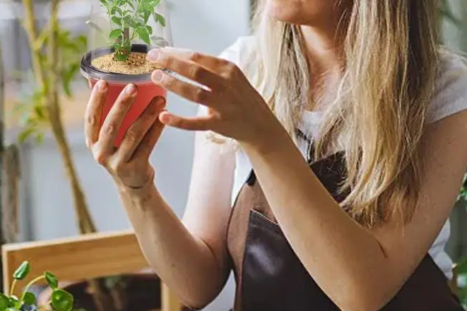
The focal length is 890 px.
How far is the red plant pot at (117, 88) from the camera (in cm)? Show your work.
Endpoints: (84, 54), (119, 145)
Actual size ≈ 10.8 cm
Size in the image = √((119 - 84)² + (145 - 54)²) = 97 px
Depth = focal length · actual size / size in the image = 890 · 10.8 / 97 = 99.1 cm
